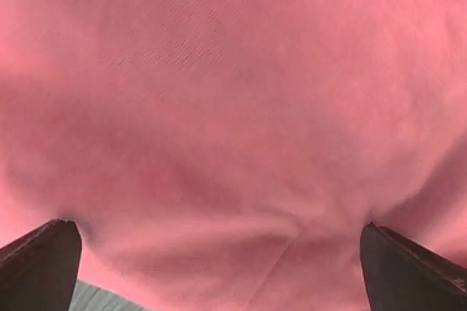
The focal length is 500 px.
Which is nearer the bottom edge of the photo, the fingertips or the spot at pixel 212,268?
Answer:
the spot at pixel 212,268
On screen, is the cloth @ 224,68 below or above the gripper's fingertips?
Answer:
above
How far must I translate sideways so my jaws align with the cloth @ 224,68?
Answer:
right 0.002 m
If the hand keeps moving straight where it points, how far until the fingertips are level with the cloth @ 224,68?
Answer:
0.021 m
